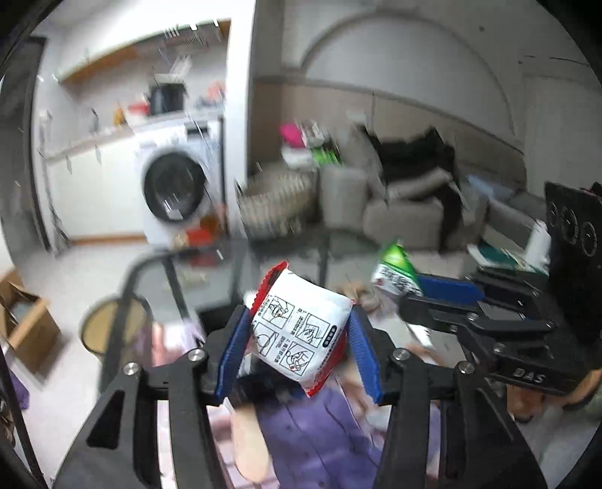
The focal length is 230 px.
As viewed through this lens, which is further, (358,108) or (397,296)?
(358,108)

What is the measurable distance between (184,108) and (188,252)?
48.94 inches

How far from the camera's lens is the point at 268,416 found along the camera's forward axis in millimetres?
217

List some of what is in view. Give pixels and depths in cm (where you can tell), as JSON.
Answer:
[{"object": "grey sofa", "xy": [406, 210], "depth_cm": 131.7}, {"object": "washing machine", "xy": [174, 188], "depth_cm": 127.1}, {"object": "printed purple mat", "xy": [320, 443], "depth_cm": 18.8}, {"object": "glass table", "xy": [226, 259]}, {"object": "sachet", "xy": [394, 271], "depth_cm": 14.2}, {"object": "cardboard box", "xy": [25, 324]}]

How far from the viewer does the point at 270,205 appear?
1.154 meters

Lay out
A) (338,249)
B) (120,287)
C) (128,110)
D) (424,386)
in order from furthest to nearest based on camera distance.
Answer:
1. (128,110)
2. (120,287)
3. (338,249)
4. (424,386)

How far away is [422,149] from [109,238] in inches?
97.88

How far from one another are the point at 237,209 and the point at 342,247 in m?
0.957

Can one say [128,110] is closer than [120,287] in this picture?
No

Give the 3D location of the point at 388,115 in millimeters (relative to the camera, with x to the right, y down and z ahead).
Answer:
(799, -1207, 1696)

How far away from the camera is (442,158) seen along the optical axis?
143.0 cm

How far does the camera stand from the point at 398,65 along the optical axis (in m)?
1.462

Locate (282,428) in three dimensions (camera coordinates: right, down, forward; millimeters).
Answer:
(-19, 201, 204)

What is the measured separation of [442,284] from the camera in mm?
143

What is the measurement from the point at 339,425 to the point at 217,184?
1344mm

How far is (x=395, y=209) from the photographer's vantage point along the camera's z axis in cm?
130.3

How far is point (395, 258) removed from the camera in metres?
0.149

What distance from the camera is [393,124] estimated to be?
5.704 ft
